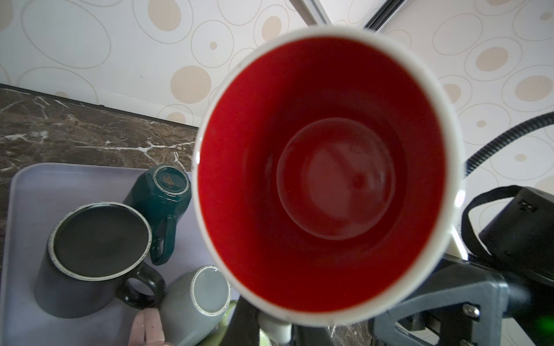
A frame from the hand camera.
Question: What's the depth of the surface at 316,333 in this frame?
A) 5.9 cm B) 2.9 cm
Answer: A

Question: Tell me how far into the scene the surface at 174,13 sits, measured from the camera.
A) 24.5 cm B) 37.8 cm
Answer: B

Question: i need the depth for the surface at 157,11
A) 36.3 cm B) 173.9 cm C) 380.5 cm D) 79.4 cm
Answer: A

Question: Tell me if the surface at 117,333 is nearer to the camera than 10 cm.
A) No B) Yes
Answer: A

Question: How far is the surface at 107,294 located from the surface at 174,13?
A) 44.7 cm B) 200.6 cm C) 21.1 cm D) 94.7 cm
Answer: A

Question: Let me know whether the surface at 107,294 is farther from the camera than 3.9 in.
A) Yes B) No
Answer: A

